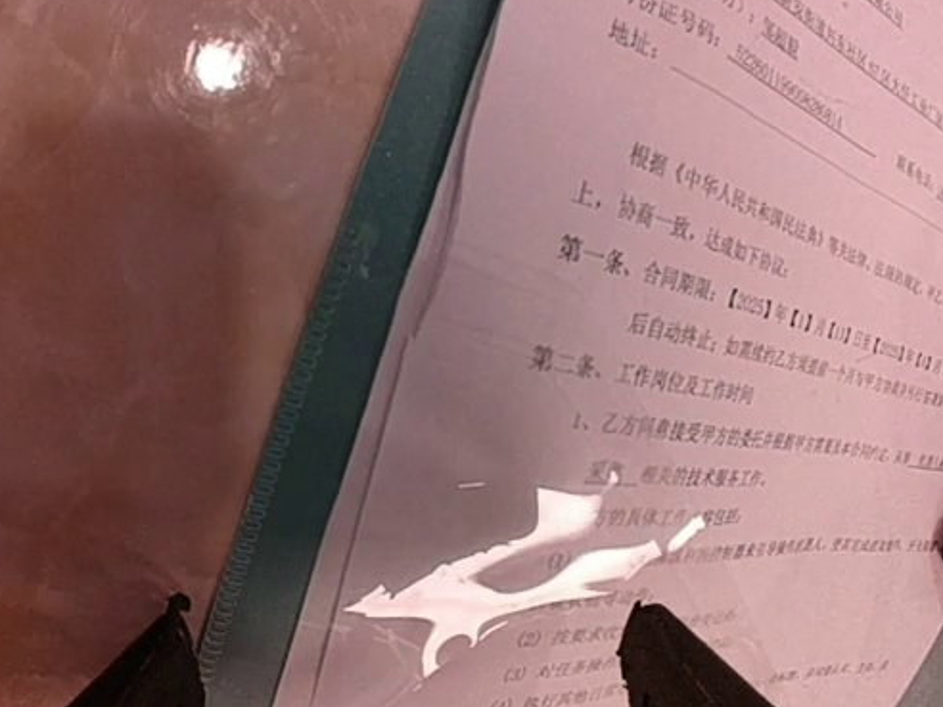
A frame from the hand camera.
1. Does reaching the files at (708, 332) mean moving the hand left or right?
right
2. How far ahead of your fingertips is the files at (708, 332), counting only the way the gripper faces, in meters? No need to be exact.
0.04 meters
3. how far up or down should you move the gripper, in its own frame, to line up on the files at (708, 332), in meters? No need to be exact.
0.03 meters up
